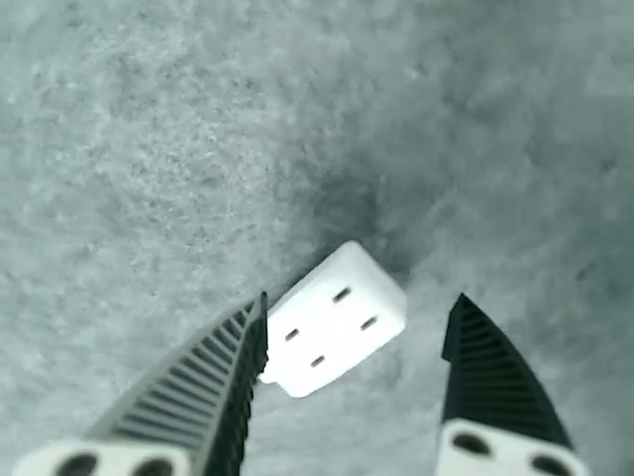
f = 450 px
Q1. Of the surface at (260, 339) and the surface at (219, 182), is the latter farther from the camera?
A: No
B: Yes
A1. B: Yes

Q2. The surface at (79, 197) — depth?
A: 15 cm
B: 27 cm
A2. A: 15 cm

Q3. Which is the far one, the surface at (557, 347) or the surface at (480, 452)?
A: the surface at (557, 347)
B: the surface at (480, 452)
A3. A: the surface at (557, 347)

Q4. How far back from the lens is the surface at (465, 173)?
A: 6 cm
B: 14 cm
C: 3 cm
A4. B: 14 cm

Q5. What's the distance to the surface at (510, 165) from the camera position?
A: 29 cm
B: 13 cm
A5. B: 13 cm

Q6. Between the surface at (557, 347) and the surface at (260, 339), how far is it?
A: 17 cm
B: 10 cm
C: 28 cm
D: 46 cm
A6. B: 10 cm

